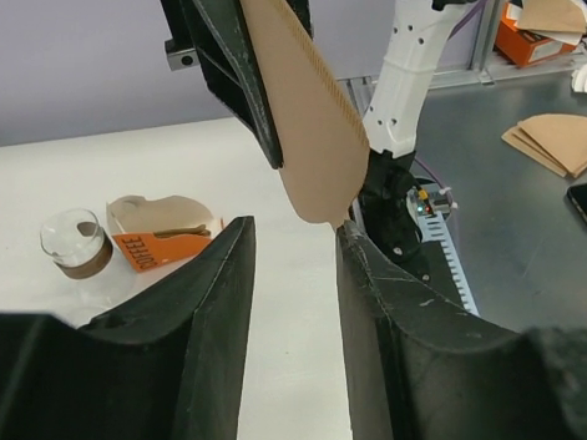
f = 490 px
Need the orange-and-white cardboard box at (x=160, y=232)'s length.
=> 14.8 centimeters.
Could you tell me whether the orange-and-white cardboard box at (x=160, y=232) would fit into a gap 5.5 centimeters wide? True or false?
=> False.
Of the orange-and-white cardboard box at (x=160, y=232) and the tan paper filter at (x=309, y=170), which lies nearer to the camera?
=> The tan paper filter.
